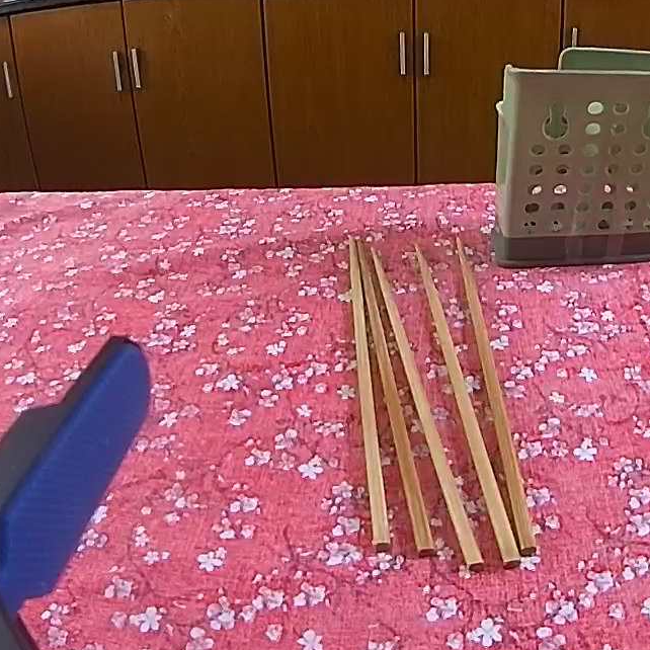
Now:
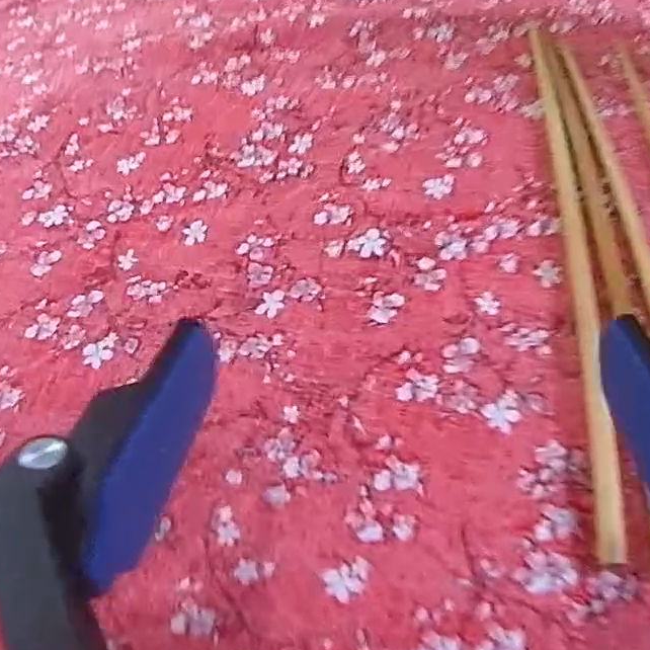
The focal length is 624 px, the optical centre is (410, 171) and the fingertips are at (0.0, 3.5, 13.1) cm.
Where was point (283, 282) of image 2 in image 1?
[176, 408]
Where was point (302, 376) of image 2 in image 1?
[187, 456]
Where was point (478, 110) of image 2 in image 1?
[307, 301]
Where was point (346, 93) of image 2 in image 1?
[218, 298]
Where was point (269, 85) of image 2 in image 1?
[167, 296]
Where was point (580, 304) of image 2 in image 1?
[364, 407]
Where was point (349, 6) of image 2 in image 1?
[222, 240]
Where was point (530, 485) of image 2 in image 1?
[328, 506]
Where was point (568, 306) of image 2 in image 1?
[358, 409]
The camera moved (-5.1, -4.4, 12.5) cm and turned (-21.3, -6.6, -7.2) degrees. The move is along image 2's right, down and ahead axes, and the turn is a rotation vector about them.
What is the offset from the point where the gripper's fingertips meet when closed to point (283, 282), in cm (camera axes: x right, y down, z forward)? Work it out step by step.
In image 1: (176, 408)
Lens distortion: too large to triangulate
Depth ≈ 20.6 cm
Right of the camera ≈ -4.3 cm
Down from the camera ≈ 3.8 cm
Offset = (right, down, depth) - fingertips = (-4.3, 3.8, 20.6) - (0.0, 3.5, 13.1) = (-4.3, 0.3, 7.5) cm
Between the fingers? no
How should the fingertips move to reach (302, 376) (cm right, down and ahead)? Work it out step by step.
In image 1: (187, 456)
Lens distortion: too large to triangulate
Depth ≈ 18.1 cm
Right of the camera ≈ -3.3 cm
Down from the camera ≈ 6.2 cm
Offset = (right, down, depth) - fingertips = (-3.3, 6.2, 18.1) - (0.0, 3.5, 13.1) = (-3.3, 2.7, 5.0) cm
Between the fingers? no
